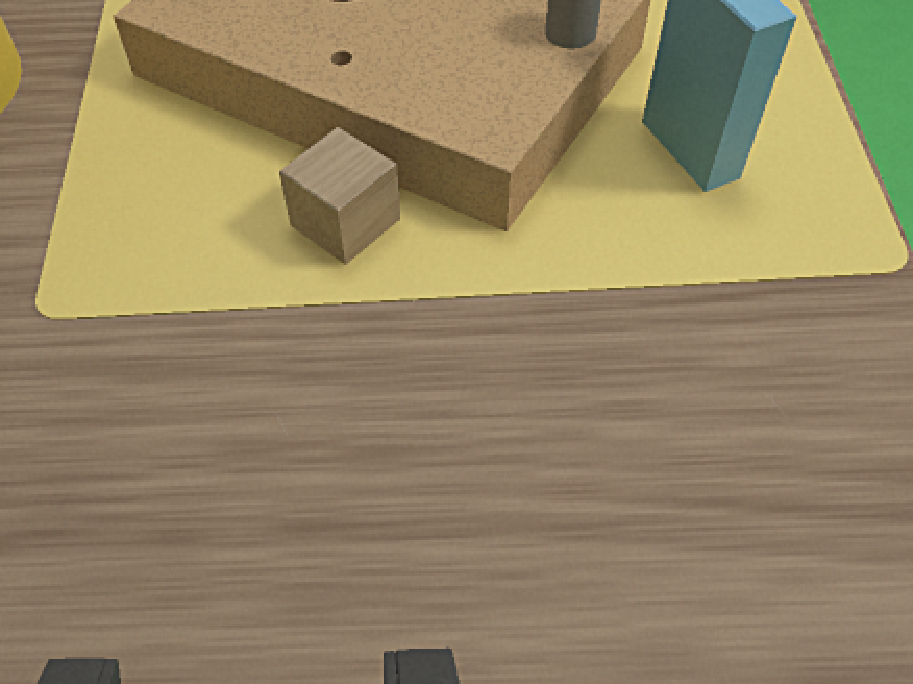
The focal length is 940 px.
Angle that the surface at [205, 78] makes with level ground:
90 deg
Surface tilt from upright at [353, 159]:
90 deg
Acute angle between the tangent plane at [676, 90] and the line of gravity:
0 deg
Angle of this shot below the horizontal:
55 deg
